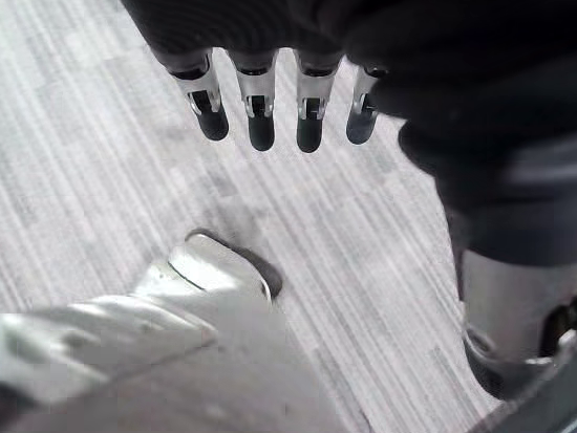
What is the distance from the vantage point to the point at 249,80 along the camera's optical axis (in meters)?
0.135

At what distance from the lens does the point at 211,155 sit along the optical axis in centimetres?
61.6

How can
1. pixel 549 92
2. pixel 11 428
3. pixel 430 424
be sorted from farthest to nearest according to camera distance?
pixel 430 424, pixel 11 428, pixel 549 92

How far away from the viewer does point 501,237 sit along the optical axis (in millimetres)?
68

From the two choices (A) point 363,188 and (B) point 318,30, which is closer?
(B) point 318,30

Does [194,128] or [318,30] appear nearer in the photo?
[318,30]

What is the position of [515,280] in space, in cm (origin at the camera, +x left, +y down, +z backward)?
(-5.2, 1.5, -7.2)

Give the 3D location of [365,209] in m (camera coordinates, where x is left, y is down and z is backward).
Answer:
(-0.154, -0.015, -0.633)

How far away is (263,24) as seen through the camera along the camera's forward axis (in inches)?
3.16

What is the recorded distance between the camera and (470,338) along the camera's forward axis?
0.094 m

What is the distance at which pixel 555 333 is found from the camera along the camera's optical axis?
78mm

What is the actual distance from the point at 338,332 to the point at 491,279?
54.0cm

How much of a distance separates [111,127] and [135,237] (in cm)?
21.4

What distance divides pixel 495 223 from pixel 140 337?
0.202 meters

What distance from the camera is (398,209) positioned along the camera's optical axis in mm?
641

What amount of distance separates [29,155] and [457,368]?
2.831 feet

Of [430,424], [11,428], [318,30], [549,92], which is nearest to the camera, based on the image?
[549,92]

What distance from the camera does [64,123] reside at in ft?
1.946

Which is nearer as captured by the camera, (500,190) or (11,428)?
(500,190)

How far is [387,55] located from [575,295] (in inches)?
2.67

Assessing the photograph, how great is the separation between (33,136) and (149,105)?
205 mm

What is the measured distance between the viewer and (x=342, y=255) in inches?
23.96

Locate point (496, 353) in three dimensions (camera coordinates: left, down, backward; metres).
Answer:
(-0.059, 0.039, -0.089)
